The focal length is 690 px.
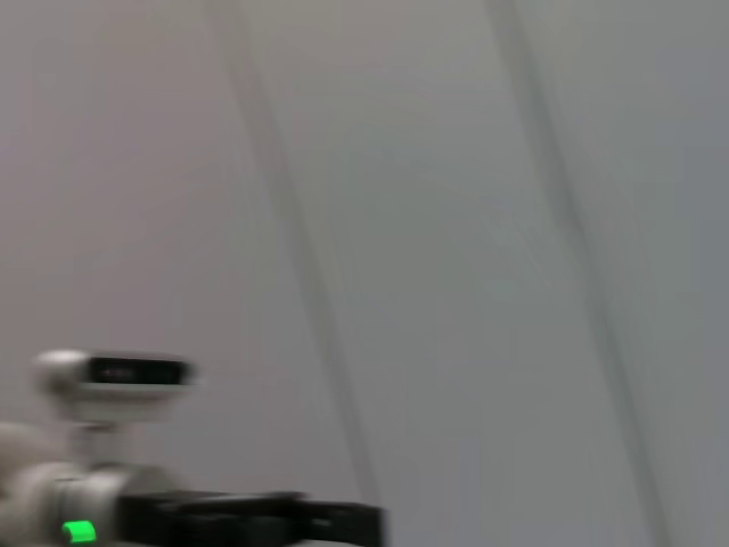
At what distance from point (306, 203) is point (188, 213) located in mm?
142

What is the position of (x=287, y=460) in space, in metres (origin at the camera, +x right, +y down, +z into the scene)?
(-0.101, 0.222, 0.825)

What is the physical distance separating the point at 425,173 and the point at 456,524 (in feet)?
1.37

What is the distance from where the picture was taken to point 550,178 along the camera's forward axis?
2.626ft

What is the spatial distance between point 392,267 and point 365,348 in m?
0.10

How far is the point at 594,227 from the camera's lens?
2.632 ft

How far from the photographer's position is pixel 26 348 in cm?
80.3

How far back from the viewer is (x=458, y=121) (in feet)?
2.63

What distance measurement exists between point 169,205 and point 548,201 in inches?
17.56

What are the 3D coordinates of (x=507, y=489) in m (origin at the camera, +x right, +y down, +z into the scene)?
(0.161, 0.255, 0.825)

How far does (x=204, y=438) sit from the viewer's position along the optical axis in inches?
32.56

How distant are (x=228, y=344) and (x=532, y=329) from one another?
1.190ft

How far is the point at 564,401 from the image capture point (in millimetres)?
821

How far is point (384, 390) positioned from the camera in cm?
82.4

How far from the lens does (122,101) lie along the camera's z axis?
81.9cm

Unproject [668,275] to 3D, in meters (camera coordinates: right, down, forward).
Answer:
(0.339, 0.000, 0.798)

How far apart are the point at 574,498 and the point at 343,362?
317 mm

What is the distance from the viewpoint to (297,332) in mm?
821
